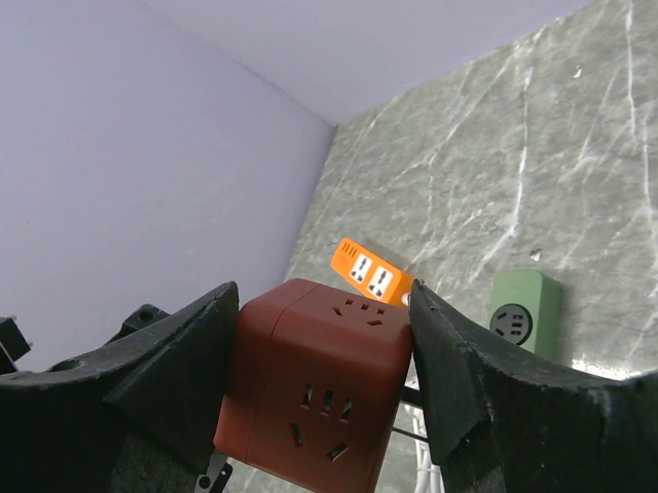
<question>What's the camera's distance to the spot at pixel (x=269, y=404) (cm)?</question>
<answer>About 12.7 cm</answer>
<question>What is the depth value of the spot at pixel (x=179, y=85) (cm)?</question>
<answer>About 73.5 cm</answer>
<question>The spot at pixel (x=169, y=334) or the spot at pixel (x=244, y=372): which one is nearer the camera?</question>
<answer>The spot at pixel (x=169, y=334)</answer>
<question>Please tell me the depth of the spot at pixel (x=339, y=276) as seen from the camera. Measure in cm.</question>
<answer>About 61.9 cm</answer>
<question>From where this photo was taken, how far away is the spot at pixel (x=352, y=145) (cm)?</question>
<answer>About 76.2 cm</answer>
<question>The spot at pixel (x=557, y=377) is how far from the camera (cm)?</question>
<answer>About 6.5 cm</answer>
